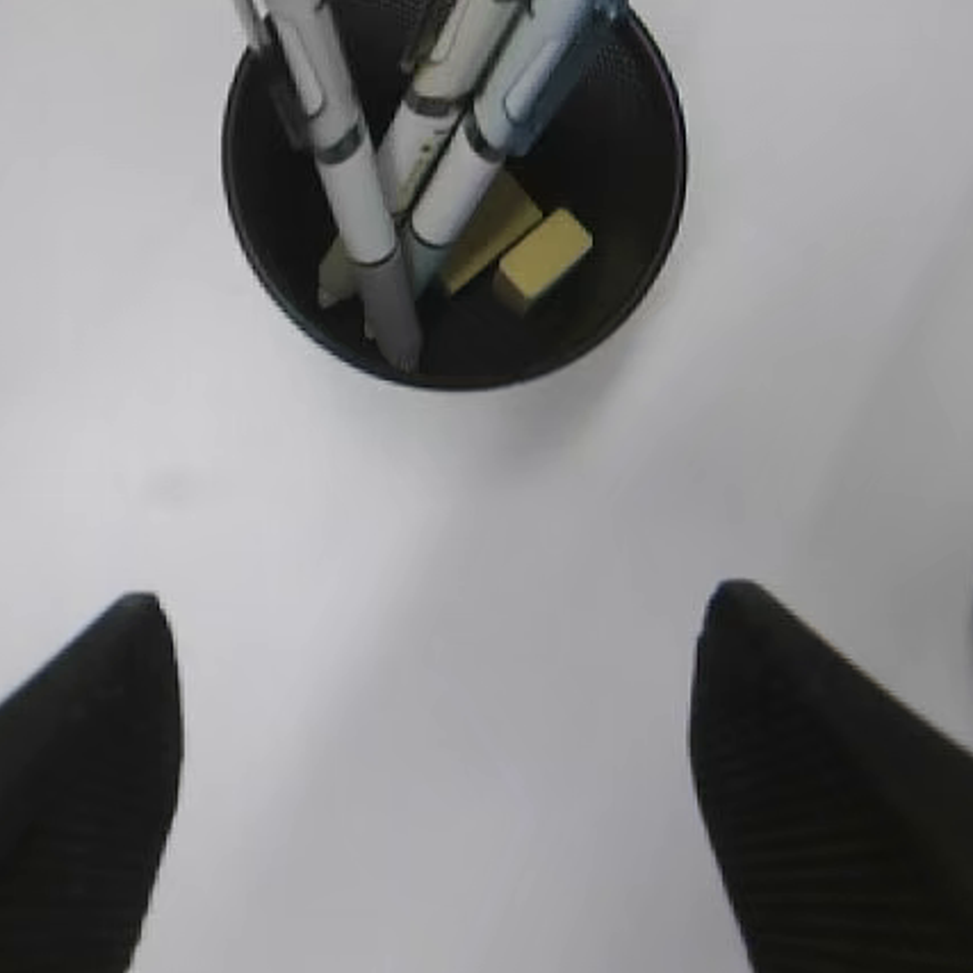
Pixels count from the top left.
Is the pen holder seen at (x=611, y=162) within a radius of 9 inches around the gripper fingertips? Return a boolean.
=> true
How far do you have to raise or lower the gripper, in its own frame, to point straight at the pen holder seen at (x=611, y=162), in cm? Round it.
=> up: 3
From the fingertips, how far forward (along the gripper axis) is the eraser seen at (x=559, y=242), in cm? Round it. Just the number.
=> 15
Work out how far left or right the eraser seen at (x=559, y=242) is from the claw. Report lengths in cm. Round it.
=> right: 3
